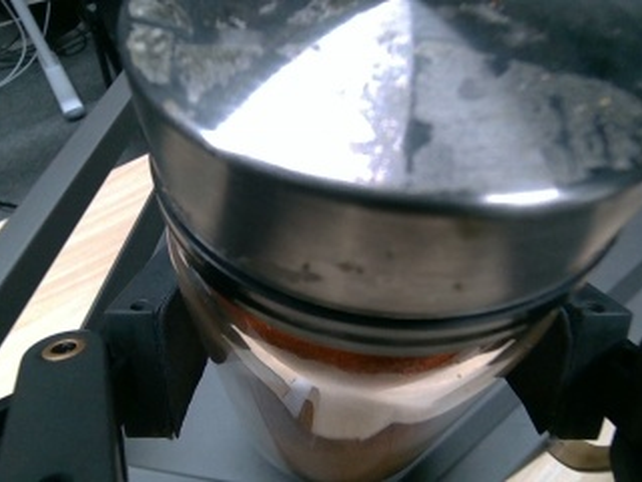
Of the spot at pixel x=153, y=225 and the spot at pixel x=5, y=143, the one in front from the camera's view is the spot at pixel x=153, y=225.
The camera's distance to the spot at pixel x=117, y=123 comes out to 0.15 m.
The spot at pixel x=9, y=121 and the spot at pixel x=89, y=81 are 0.30 m apart.
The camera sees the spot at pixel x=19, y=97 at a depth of 1.55 m.
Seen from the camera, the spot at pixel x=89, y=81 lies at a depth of 1.54 m.
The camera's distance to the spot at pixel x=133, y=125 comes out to 0.16 m.
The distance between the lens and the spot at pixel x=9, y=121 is 1.46 m.
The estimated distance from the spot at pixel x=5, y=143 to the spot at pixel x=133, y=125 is 1.59 m.
